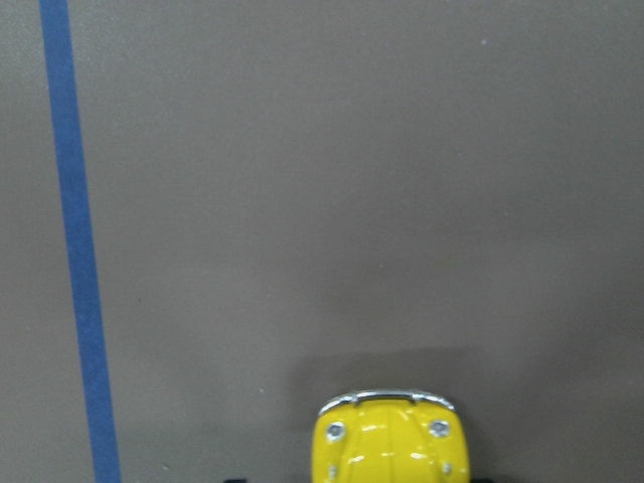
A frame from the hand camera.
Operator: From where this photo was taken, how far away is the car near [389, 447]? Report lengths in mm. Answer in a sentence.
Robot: That's 139 millimeters.
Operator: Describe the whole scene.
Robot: A flat brownish-grey surface fills most of the view, with a blue stripe running down the left side. At the bottom edge, partly cut off, is a shiny yellow object that looks like a toy car with silver trim. The rest of the surface is mostly empty.
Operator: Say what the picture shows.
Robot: A yellow object that looks like a toy car sits on a plain grey surface with a blue stripe.
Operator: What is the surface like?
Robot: Plain, flat and brownish grey
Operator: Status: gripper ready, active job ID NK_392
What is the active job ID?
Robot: NK_392
